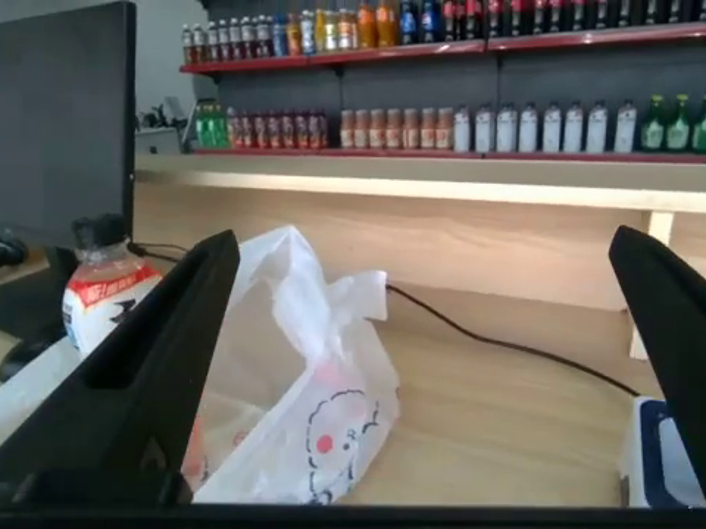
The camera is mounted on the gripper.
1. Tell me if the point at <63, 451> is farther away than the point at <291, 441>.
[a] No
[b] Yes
a
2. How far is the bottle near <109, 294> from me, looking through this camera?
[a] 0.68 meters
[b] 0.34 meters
b
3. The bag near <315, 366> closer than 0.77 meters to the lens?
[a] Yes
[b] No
a
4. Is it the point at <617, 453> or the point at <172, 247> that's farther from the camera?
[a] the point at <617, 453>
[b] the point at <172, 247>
b
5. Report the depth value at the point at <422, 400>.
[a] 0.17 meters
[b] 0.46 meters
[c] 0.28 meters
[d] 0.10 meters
b
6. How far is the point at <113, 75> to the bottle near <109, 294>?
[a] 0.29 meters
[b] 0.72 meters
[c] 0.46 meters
a
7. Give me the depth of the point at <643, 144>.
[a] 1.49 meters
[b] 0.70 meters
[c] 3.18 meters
a
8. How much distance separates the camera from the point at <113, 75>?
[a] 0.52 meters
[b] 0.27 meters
a
